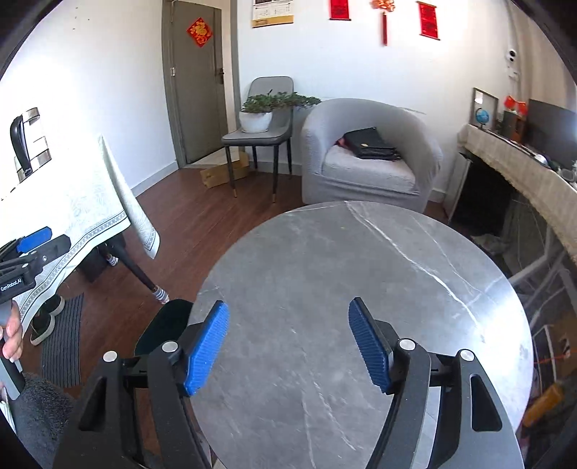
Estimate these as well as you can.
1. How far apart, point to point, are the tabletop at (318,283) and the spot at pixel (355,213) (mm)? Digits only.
177
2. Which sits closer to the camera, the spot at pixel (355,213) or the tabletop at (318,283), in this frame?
tabletop at (318,283)
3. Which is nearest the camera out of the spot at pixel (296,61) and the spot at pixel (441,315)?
spot at pixel (441,315)
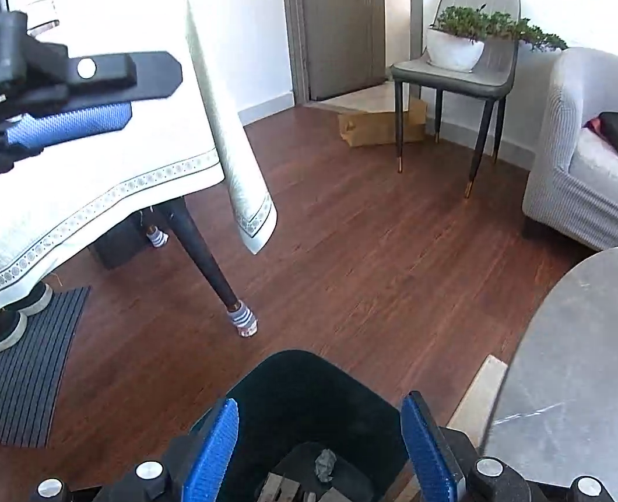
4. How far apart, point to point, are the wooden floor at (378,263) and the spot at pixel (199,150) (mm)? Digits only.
653
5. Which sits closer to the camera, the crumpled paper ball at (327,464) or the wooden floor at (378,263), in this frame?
crumpled paper ball
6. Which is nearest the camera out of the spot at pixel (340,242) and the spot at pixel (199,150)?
spot at pixel (199,150)
